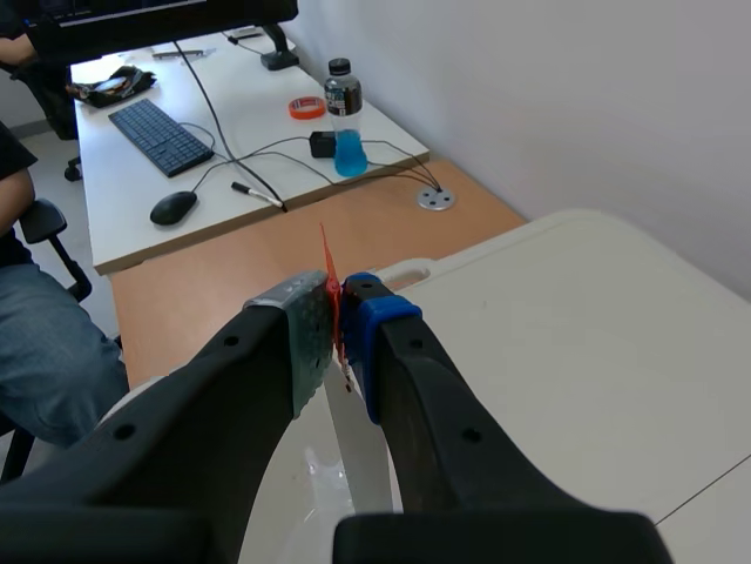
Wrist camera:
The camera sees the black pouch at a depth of 51.6 in.
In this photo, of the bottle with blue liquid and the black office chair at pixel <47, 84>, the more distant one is the black office chair.
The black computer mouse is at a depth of 34.4 in.
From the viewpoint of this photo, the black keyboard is 41.8 in away.
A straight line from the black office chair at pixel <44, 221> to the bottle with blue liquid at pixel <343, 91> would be 29.5 in long.
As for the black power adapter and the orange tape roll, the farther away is the orange tape roll.
